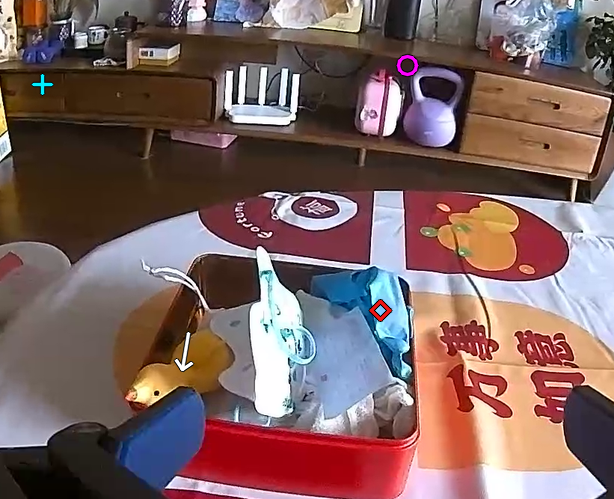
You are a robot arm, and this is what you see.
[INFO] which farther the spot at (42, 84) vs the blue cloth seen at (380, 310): the spot at (42, 84)
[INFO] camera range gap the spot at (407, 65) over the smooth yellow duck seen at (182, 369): 147.5 centimeters
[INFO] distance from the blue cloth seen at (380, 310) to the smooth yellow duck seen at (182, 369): 14.1 centimeters
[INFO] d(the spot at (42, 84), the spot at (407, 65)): 133.1 centimeters
